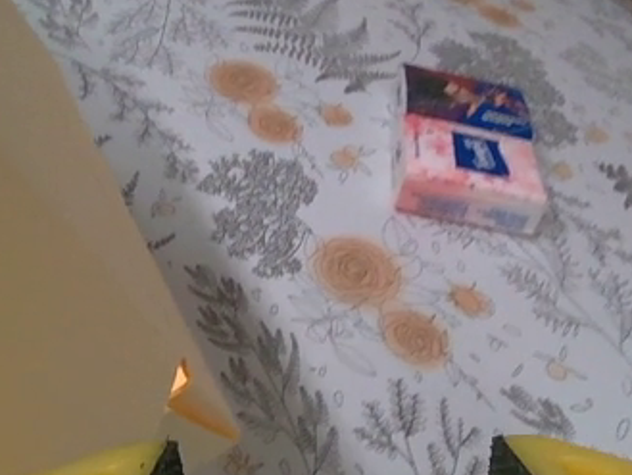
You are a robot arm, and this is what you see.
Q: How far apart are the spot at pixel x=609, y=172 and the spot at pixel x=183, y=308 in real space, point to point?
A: Straight line: 27.8 centimeters.
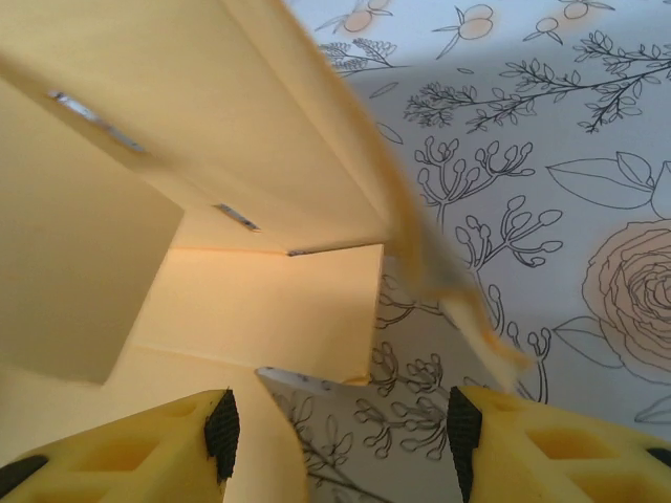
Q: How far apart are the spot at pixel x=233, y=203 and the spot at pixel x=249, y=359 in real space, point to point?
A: Straight line: 5.2 centimeters.
